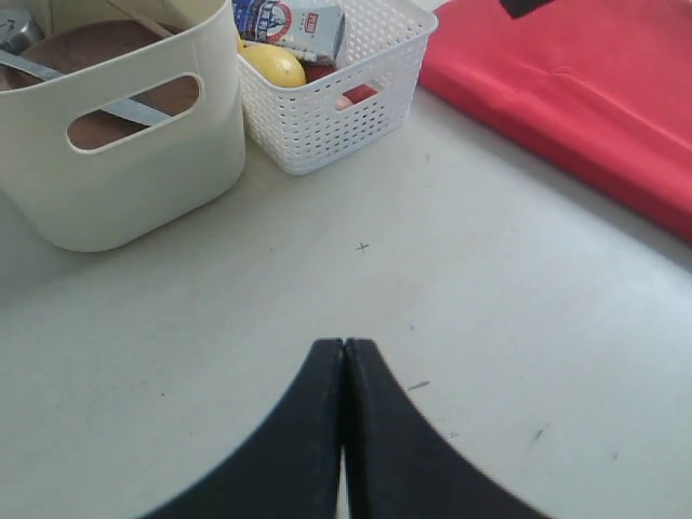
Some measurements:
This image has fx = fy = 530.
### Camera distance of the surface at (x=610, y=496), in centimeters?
28.3 cm.

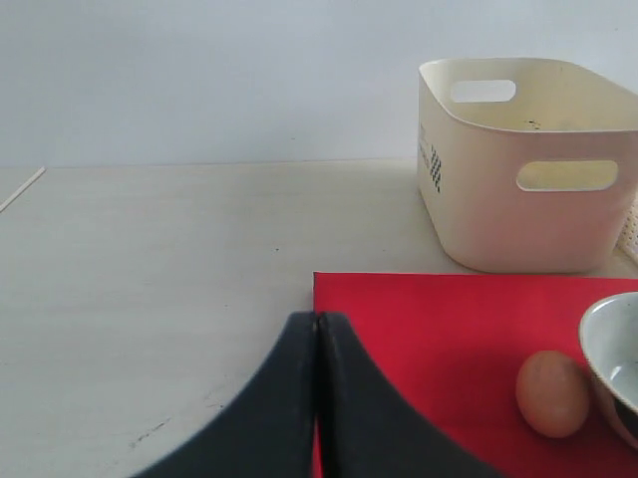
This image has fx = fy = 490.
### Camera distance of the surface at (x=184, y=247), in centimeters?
51.8 cm.

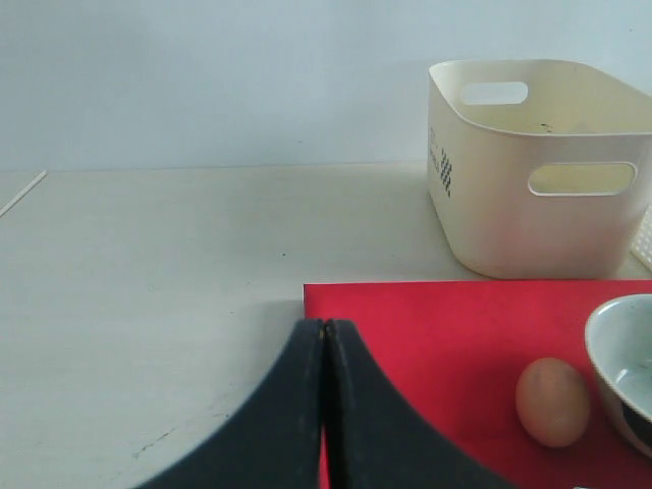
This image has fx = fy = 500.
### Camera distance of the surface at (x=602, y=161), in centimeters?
39.0 cm.

